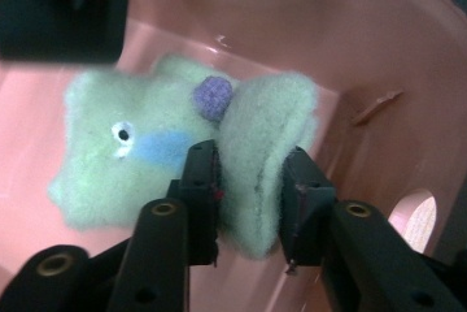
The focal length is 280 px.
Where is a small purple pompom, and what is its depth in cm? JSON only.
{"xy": [213, 94], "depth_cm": 9.2}
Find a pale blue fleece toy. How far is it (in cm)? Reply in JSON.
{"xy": [138, 117], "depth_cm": 10.0}
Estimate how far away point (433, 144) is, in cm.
8.4
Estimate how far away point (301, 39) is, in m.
0.123
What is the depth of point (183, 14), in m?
0.156
